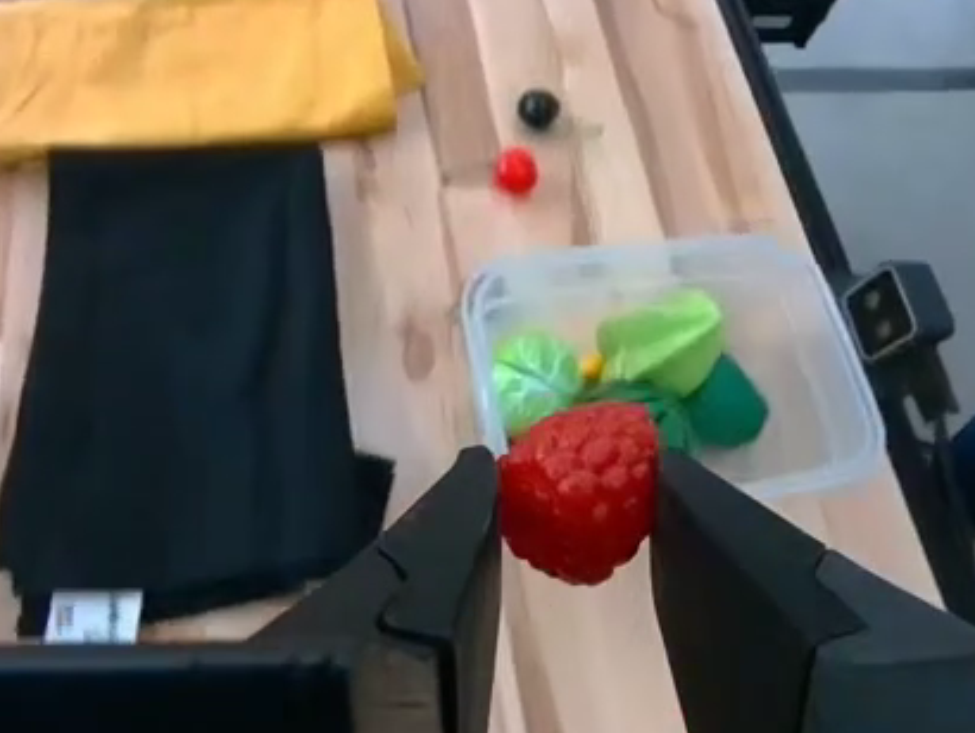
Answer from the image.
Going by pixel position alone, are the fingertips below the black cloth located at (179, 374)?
yes

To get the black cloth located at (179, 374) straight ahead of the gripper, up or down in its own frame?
down

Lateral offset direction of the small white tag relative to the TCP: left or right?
left

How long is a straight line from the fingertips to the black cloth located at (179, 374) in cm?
~32 centimeters

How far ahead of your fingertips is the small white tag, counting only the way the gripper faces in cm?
~17 centimeters

